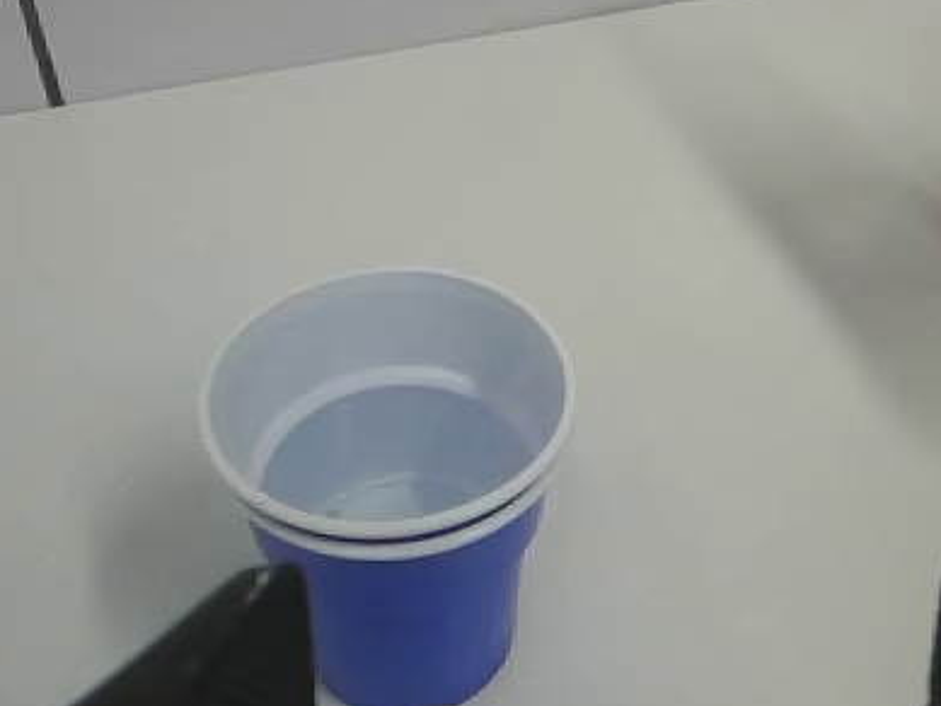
Are my finger tips less than 30 centimetres off from the blue paper cup seen at (390, 404)? Yes or no? -> Yes.
